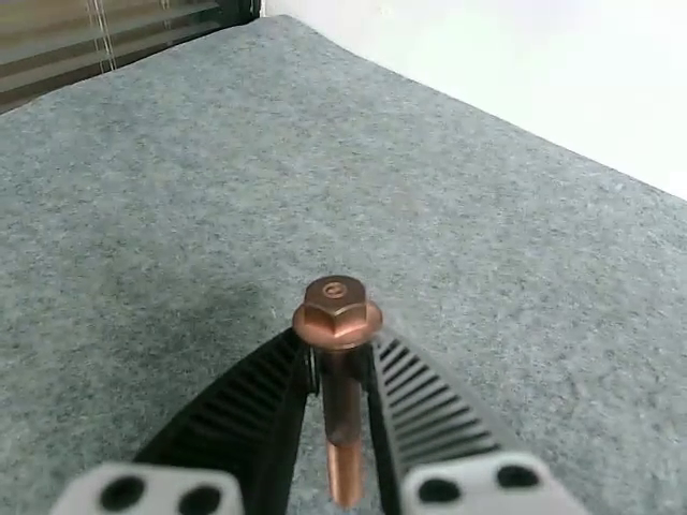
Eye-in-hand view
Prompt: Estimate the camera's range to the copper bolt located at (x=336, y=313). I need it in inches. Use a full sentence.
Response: The copper bolt located at (x=336, y=313) lies at roughly 4.6 in from the camera.

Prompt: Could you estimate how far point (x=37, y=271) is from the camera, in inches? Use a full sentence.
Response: From the lens, point (x=37, y=271) is about 11.7 in away.

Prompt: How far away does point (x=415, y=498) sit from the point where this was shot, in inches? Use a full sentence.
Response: Looking through the camera, point (x=415, y=498) is about 2.9 in away.

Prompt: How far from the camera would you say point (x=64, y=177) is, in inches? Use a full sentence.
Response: Relative to the camera, point (x=64, y=177) sits at a depth of 14.0 in.

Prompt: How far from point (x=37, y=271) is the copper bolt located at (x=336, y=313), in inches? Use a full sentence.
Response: The vector from the copper bolt located at (x=336, y=313) to point (x=37, y=271) has a length of 10.2 in.

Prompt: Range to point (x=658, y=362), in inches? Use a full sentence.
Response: Point (x=658, y=362) lies at roughly 12.0 in from the camera.

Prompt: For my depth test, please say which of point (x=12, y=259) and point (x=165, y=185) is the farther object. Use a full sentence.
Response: Of the two, point (x=12, y=259) and point (x=165, y=185), the farther is point (x=165, y=185).

